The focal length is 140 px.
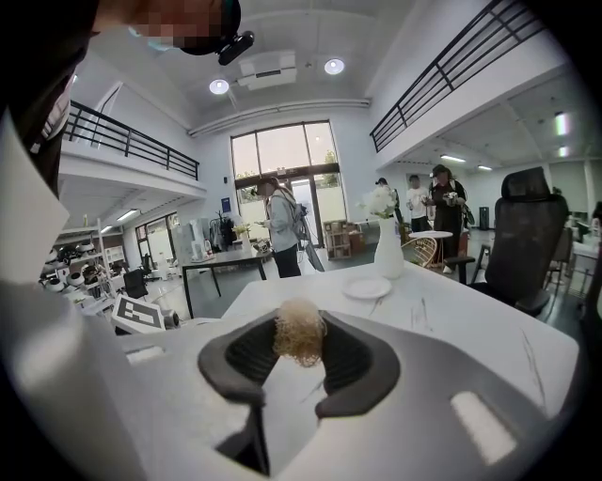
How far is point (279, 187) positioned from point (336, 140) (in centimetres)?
369.8

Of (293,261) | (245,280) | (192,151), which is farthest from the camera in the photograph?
(192,151)

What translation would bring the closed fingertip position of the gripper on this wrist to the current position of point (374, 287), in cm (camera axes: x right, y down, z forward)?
(22.4, 8.7, 28.1)

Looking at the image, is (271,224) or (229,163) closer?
(271,224)

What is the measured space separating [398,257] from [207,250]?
1795 millimetres

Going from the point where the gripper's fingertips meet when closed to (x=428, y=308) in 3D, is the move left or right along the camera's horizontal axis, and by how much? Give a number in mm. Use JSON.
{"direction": "right", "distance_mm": 296}

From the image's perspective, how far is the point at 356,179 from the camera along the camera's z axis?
3980 mm

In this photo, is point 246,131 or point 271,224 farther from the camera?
point 246,131

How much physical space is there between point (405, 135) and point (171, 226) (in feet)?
25.118

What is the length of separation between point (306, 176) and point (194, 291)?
14.062 feet

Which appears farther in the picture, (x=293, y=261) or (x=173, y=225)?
(x=173, y=225)

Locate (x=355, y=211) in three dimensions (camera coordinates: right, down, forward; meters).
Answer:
(1.590, -0.858, 4.094)

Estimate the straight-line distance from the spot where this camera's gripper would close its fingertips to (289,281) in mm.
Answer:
465

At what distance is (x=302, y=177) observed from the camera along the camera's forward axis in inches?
165.02

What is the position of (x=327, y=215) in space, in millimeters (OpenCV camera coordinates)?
(799, -775, 4379)

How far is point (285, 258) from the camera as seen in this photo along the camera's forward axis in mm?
1499

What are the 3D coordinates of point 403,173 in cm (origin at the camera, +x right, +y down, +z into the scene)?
(337.0, -224.6, 391.3)

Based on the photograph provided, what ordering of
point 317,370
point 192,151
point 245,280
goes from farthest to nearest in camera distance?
point 192,151, point 245,280, point 317,370

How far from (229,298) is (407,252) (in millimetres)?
3726

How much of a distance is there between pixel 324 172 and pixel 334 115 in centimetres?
206.9

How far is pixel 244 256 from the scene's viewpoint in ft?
4.465

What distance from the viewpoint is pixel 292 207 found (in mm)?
1433

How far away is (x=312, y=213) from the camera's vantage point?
14.282ft

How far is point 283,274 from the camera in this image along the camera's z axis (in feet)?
5.119

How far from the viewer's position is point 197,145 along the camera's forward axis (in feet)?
12.106

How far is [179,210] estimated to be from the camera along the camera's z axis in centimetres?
396.9

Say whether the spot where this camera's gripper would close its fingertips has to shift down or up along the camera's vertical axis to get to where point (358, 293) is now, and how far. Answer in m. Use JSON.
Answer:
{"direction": "down", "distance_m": 0.099}
